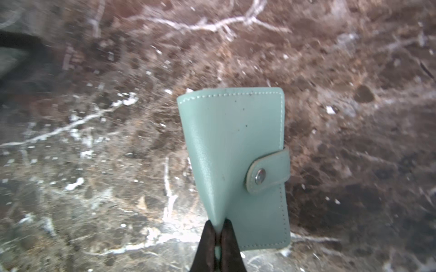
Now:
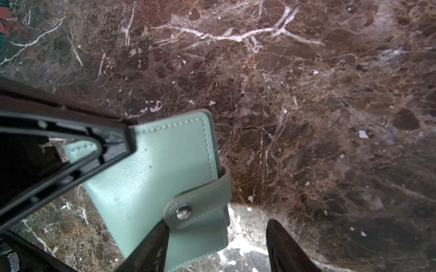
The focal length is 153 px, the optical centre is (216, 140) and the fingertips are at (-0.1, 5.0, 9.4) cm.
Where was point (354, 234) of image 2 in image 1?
[329, 203]
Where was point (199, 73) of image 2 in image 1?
[175, 62]
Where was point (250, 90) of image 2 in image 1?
[226, 76]
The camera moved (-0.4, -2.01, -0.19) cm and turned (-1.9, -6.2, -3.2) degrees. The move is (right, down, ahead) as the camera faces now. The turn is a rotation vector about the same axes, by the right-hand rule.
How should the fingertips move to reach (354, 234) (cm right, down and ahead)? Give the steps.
In image 1: (329, 203)
Lens distortion: small
Without the rotation = (329, 203) rotated by (1.9, 6.2, 3.2) degrees = (351, 210)
Shift in y = 210 - 234 = -24 px
Pixels from centre = 210 - 140 = 70 px
Depth = (focal length × move down - pixels from centre × move ahead) / shift = (153 × (-2.01) - 70 × (-0.19)) / (-24) = (-307.53 - (-13.3)) / (-24) = -294.23 / (-24) = 12.3 cm
Right of the camera ≈ 11.1 cm
Down from the camera ≈ 7.1 cm
Offset = (right, down, depth) - fingertips = (11.1, 7.1, 12.3) - (-0.1, 5.0, 9.4) = (11.2, 2.1, 2.9) cm
If I closed now, would that point be between the fingertips? no
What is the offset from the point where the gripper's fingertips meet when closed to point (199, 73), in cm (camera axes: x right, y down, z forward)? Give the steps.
In image 1: (175, 62)
Lens distortion: small
Without the rotation = (175, 62) rotated by (1.9, 6.2, 3.2) degrees = (196, 56)
Shift in y = 56 - 73 = -17 px
Pixels from centre = 56 - 140 = -84 px
Depth = (focal length × move down - pixels from centre × move ahead) / shift = (153 × (-2.01) - (-84) × (-0.19)) / (-17) = (-307.53 - 15.96) / (-17) = -323.49 / (-17) = 19.0 cm
Right of the camera ≈ -2.1 cm
Down from the camera ≈ -7.9 cm
Offset = (right, down, depth) - fingertips = (-2.1, -7.9, 19.0) - (-0.1, 5.0, 9.4) = (-2.0, -12.9, 9.6) cm
If I closed now, would that point be between the fingertips? no
